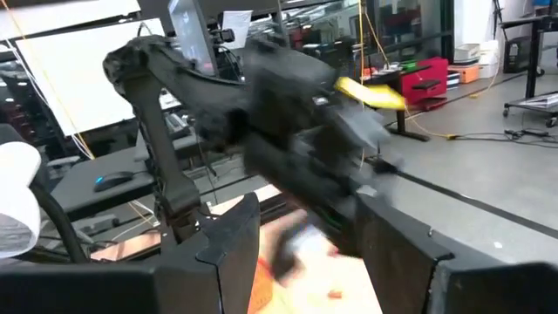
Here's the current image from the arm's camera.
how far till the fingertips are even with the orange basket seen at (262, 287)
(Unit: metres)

0.237 meters

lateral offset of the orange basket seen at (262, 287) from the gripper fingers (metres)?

0.044 meters left

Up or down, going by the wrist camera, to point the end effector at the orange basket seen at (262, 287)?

down

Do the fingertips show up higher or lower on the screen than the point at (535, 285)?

higher

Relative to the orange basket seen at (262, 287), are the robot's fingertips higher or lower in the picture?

higher

